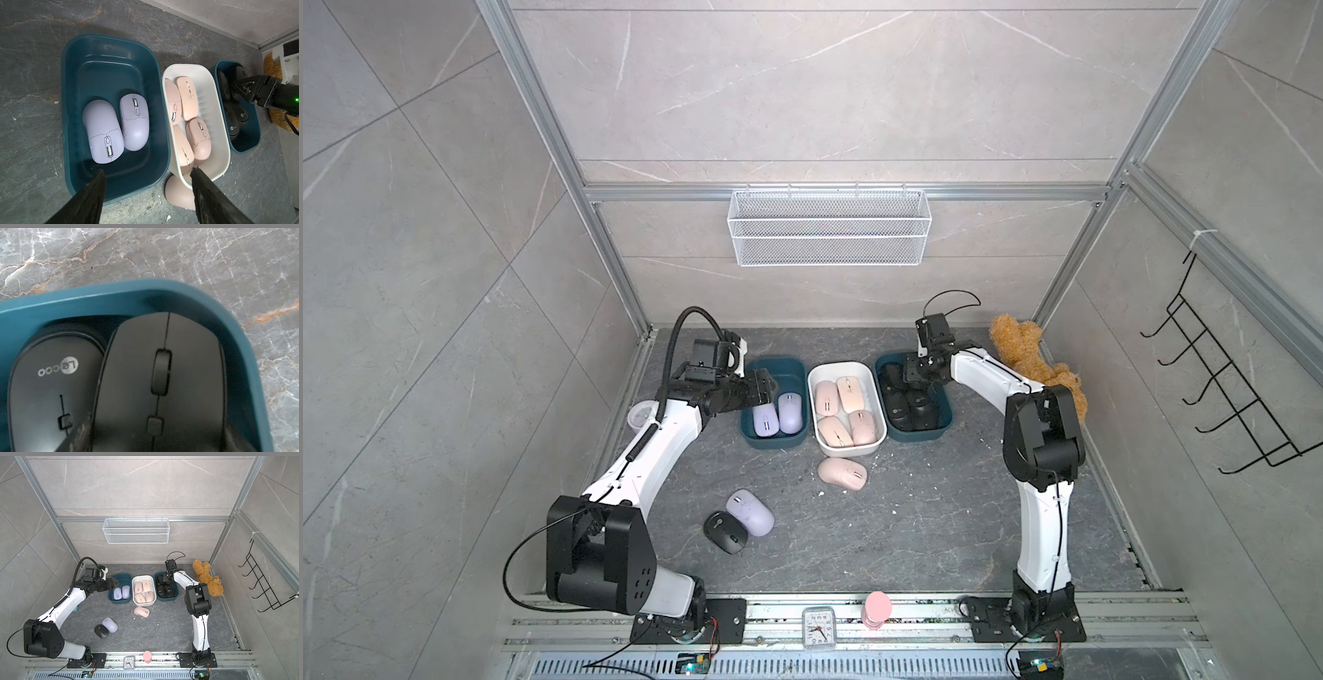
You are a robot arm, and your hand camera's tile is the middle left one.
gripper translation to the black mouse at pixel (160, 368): right 0.1 cm, then up 3.6 cm, then back 0.3 cm
